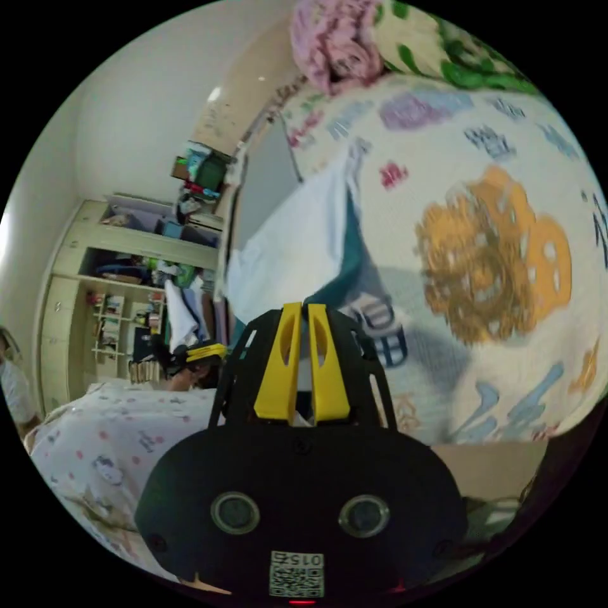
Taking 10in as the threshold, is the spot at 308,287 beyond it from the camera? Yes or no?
Yes
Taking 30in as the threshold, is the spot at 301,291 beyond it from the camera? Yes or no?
No
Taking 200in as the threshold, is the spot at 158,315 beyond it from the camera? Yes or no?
No
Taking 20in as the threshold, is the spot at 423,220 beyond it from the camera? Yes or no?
No
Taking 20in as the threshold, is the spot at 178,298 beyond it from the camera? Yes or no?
Yes
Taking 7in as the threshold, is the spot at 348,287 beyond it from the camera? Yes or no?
Yes
